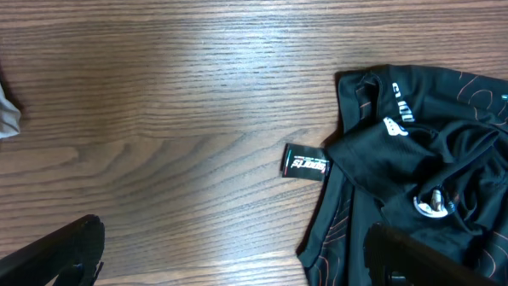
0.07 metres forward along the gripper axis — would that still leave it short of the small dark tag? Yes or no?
yes
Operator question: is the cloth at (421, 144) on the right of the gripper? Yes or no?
yes
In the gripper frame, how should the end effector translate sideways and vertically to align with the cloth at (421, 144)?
right 0.157 metres and down 0.038 metres
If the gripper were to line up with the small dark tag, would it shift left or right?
right
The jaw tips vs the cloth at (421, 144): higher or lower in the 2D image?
lower
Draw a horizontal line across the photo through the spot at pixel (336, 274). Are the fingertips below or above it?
above
